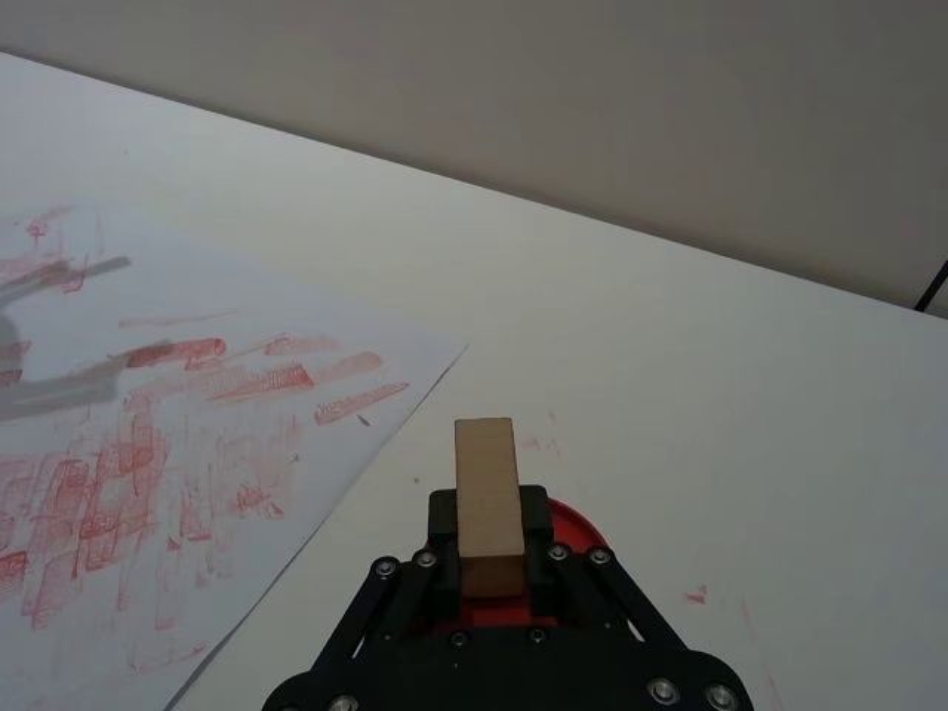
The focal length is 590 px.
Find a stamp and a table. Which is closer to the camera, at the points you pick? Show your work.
Stamp: pixel (489, 486), depth ≈ 16.0 cm
Table: pixel (770, 385), depth ≈ 27.1 cm
Comparison: 16.0 < 27.1
Answer: stamp
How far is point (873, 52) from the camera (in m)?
0.26
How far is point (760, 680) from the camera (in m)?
0.18
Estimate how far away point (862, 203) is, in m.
0.29
